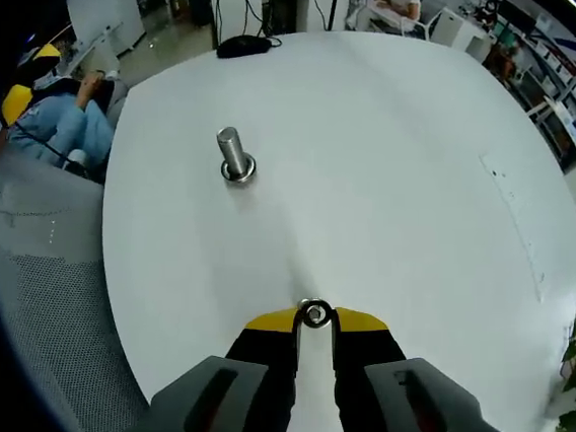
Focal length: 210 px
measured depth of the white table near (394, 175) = 224 mm
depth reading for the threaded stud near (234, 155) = 184 mm
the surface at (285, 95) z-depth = 276 mm
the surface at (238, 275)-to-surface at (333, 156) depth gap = 44 mm
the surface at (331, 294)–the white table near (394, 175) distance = 152 mm
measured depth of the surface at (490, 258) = 180 mm
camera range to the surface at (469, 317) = 158 mm
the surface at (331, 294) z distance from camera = 181 mm
